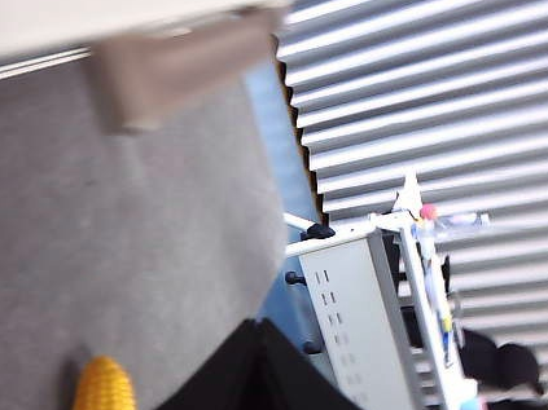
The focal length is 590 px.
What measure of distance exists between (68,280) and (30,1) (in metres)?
0.315

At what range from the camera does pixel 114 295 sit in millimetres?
440

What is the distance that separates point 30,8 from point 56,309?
1.009 ft

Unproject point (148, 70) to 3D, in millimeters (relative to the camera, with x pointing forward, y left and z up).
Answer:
(165, 35, 38)

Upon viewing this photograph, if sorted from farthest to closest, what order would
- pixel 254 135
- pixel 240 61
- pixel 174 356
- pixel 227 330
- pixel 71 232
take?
pixel 254 135 > pixel 227 330 > pixel 174 356 > pixel 71 232 > pixel 240 61

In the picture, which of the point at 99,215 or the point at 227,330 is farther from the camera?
the point at 227,330

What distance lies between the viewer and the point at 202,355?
0.552 meters

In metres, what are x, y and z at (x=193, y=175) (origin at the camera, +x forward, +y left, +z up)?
(0.587, 0.080, 0.030)

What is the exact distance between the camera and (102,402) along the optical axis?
365 millimetres

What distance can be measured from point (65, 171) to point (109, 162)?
0.174ft

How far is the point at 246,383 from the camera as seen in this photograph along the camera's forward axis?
103 millimetres

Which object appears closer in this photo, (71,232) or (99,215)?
(71,232)

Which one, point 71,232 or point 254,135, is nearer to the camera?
point 71,232

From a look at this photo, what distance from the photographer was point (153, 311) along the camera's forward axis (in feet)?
1.590

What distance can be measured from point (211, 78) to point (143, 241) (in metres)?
0.304

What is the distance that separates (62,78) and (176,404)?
0.377 m

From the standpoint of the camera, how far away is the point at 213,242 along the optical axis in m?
0.605

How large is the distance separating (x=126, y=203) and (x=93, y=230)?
0.049 metres

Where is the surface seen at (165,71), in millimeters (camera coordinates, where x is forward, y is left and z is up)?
(174, 32, 39)

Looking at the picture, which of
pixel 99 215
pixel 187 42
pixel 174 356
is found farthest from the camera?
pixel 174 356

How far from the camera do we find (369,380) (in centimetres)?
164.3

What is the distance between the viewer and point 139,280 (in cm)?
47.3

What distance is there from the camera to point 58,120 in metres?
0.410
